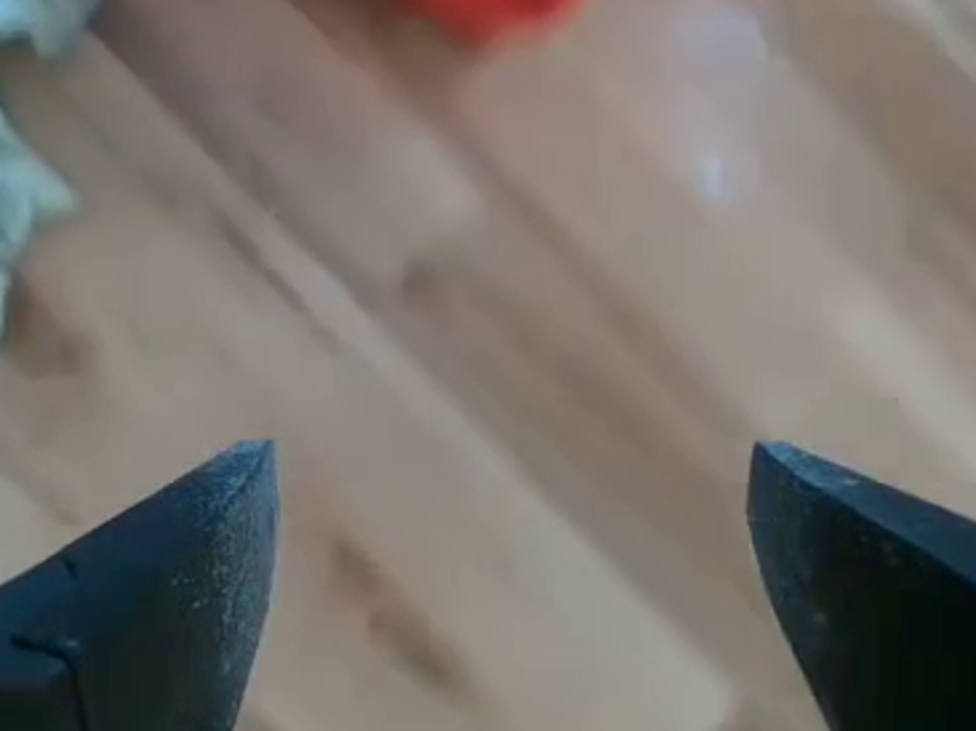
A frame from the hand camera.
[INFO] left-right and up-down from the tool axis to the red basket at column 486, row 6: 0.2 centimetres to the left and 5.5 centimetres up
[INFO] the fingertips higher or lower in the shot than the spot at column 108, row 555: higher
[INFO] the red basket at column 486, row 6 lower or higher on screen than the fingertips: higher
